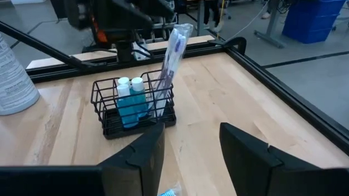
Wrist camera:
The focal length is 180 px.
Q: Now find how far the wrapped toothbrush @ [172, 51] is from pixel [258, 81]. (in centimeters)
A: 31.8
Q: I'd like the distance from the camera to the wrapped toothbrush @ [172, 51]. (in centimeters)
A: 32.0
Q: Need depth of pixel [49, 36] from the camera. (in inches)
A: 124.6
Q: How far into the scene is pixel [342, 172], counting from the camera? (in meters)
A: 0.036
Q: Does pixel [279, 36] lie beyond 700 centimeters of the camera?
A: no
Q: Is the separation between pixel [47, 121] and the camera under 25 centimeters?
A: no
